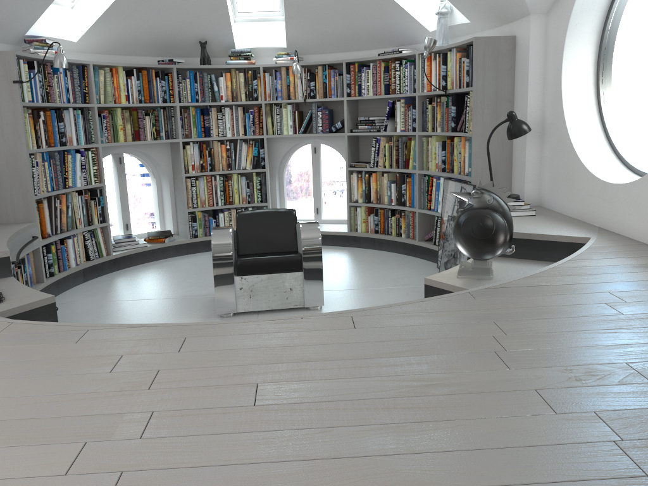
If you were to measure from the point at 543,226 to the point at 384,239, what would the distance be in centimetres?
251

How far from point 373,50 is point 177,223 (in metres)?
2.96

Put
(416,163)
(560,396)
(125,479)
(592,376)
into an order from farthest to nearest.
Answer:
(416,163) → (592,376) → (560,396) → (125,479)

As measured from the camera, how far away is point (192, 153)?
6.18 m

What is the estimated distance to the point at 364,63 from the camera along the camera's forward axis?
240 inches

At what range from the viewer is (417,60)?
541 centimetres

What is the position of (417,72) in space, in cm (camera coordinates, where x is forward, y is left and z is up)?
(543, -91, 149)

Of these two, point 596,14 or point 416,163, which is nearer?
point 596,14

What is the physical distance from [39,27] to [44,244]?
6.38 ft

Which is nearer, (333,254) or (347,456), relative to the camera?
(347,456)

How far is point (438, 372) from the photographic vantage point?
1.69m

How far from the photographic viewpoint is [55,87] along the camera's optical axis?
4979 millimetres

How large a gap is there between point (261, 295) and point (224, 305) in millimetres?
282

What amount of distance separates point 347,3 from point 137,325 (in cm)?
438

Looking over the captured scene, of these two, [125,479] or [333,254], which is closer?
[125,479]

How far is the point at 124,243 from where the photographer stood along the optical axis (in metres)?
5.89

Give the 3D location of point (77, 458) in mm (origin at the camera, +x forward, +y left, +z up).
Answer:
(1314, 577, -544)

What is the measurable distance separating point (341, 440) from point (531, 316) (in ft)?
3.56

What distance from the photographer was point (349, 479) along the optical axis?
1.20 meters

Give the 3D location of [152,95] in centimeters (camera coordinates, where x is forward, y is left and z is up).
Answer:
(585, 178, 137)

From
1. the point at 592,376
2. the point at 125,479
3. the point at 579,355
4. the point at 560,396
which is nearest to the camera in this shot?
the point at 125,479

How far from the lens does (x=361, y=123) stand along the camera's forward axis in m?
6.13

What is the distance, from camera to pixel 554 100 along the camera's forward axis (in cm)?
422
